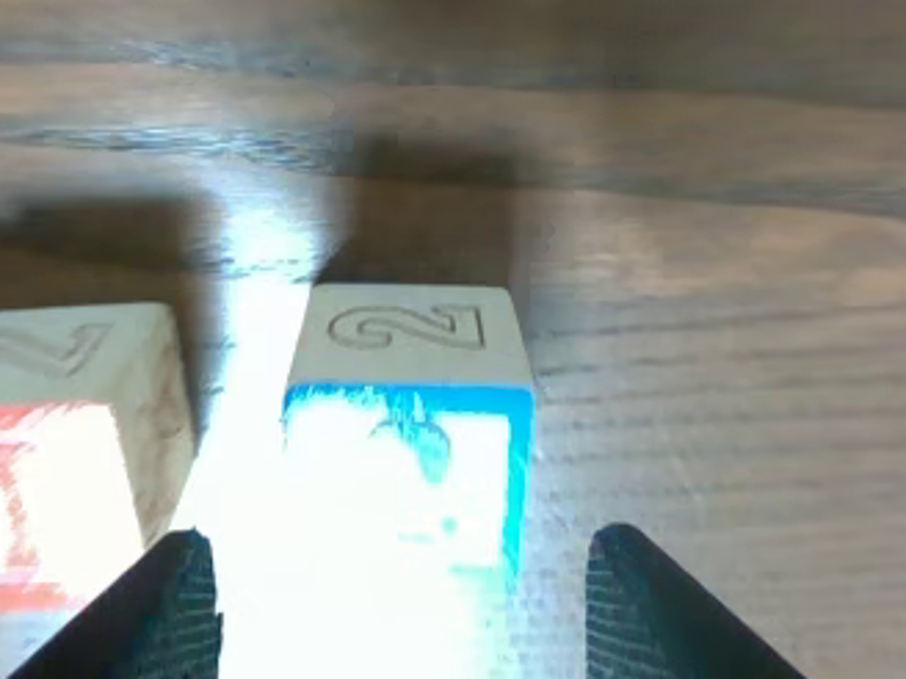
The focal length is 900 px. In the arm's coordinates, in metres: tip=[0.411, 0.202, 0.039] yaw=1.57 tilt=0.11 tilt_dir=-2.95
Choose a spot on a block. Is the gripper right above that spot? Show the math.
Block: pixel (407, 409)
Going straight down, the gripper lands at: (391, 520)
Gap right in the image ≈ 0.001 m
Gap up in the image ≈ 0.015 m
Image right, in the arm's axes = (cos(yaw), sin(yaw)) = (cos(1.57), sin(1.57)) = (0.001, 1.000)
Image up, in the arm's axes = (-sin(yaw), cos(yaw)) = (-1.000, 0.001)
Move = gap right × image right + gap up × image up = 0.001 × (0.001, 1.000) + 0.015 × (-1.000, 0.001) = (-0.015, 0.001) m
New position = tip + move = (0.411, 0.202) + (-0.015, 0.001) = (0.396, 0.203) m
Distance to move = √((-0.015)² + 0.001²) = 0.015 m
Lined up (within 0.02 m)? 0.015 < 0.02, so yes
